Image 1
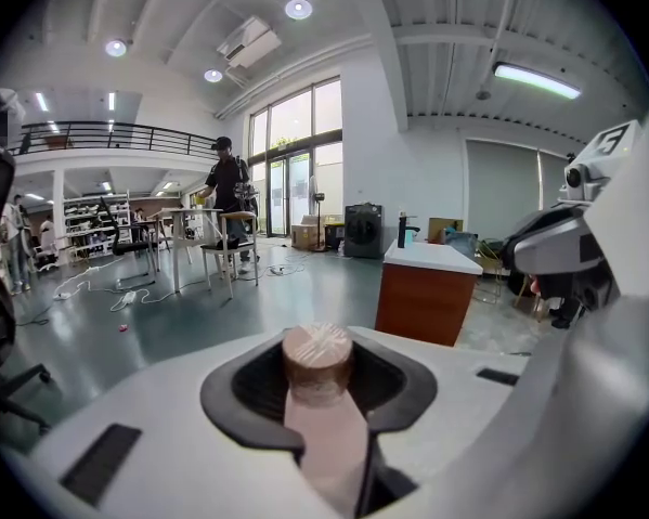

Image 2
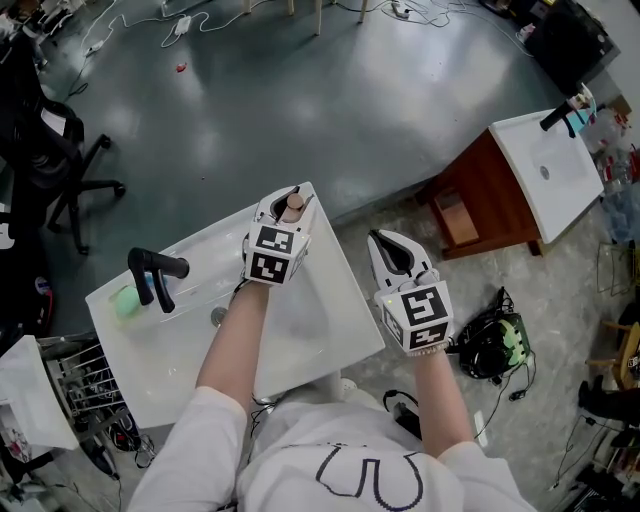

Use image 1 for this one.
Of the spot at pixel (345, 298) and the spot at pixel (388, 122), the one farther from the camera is the spot at pixel (388, 122).
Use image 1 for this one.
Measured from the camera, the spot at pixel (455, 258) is 0.7 m away.
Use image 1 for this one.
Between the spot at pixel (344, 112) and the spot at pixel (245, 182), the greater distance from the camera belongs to the spot at pixel (344, 112).
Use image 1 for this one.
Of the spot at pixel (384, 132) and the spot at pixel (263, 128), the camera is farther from the spot at pixel (263, 128).
